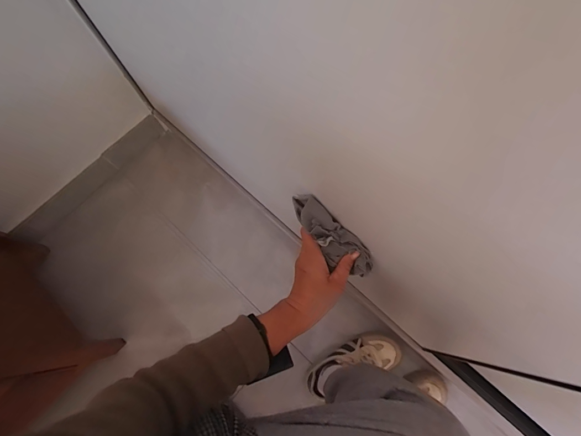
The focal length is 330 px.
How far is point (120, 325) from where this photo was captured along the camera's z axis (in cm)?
89.3

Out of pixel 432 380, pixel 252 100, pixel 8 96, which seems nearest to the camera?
pixel 8 96

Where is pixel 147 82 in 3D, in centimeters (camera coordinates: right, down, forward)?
(-37.8, -36.0, 87.6)

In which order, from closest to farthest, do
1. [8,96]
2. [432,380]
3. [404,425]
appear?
1. [404,425]
2. [8,96]
3. [432,380]

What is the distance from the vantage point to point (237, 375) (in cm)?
40.4

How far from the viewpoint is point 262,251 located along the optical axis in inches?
36.09

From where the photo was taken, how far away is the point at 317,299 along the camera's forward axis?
0.444 metres

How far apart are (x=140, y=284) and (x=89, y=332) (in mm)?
175

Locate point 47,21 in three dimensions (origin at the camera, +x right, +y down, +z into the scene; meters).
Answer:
(-0.441, -0.357, 0.599)

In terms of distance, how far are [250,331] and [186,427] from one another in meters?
0.125

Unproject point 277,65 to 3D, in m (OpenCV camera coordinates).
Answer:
(-0.032, -0.379, 0.820)

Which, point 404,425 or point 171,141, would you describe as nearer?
point 404,425

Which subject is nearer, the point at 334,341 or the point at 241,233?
the point at 334,341

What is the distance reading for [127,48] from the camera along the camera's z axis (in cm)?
79.0

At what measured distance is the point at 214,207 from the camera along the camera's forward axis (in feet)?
3.188

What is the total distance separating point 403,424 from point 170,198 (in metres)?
0.818

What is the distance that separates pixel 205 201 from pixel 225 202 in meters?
0.058

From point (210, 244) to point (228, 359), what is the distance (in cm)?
57.3

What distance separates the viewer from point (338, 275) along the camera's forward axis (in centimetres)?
45.7

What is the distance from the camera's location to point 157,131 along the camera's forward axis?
39.29 inches

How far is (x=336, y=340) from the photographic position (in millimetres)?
830

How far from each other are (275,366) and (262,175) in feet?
1.811

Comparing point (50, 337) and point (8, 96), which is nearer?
point (8, 96)
